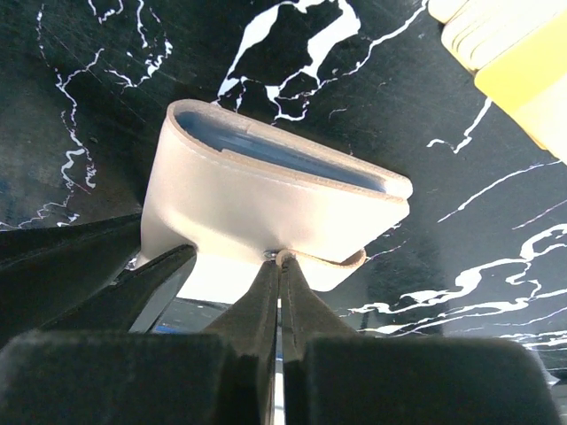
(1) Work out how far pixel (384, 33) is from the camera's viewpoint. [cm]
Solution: 8.5 cm
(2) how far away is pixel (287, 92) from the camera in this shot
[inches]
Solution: 3.9 in
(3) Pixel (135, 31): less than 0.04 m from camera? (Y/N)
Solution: N
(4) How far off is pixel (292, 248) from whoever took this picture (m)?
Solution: 0.147 m
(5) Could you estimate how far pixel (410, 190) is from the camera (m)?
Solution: 0.127 m
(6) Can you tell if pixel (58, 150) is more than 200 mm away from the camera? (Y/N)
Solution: N
